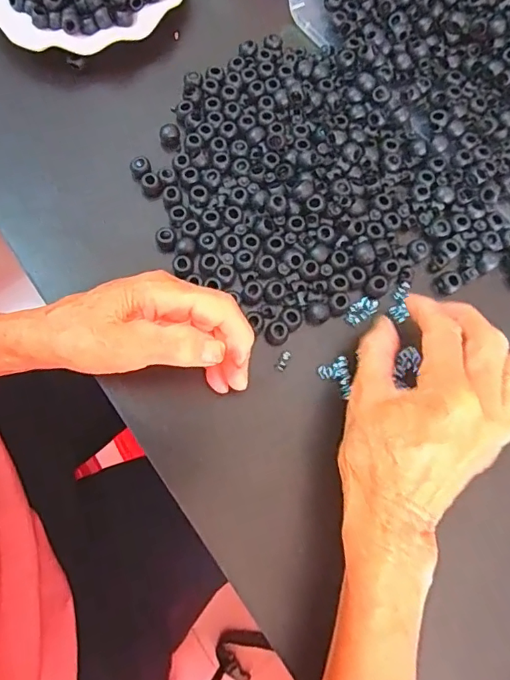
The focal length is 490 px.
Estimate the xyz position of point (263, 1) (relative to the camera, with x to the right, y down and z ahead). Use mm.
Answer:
(8, -312, 403)

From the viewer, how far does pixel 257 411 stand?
361 mm

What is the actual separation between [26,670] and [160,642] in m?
0.164

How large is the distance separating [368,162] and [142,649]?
450mm

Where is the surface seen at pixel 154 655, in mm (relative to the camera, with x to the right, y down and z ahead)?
(-91, 264, 463)

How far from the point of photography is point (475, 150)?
1.211ft

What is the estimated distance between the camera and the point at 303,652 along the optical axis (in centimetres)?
31.5

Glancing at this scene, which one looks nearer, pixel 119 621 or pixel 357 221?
pixel 357 221

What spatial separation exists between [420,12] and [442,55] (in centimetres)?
4.0

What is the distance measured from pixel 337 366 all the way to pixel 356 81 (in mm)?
230

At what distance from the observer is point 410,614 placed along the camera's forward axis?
0.272m

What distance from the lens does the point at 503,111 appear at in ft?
1.258

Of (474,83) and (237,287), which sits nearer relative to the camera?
(237,287)

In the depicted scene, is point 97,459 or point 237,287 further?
point 97,459

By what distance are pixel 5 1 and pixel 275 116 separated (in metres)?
0.250

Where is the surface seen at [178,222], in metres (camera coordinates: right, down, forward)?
(-0.057, -0.089, 0.344)

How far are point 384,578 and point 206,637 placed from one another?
2.921ft

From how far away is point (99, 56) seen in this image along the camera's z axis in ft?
1.184

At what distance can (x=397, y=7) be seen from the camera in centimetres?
37.7

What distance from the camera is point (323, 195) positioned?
34.9cm

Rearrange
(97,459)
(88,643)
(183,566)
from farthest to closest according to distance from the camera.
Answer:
1. (97,459)
2. (183,566)
3. (88,643)

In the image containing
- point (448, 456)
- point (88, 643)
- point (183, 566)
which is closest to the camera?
point (448, 456)

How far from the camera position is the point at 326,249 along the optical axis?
0.350 metres
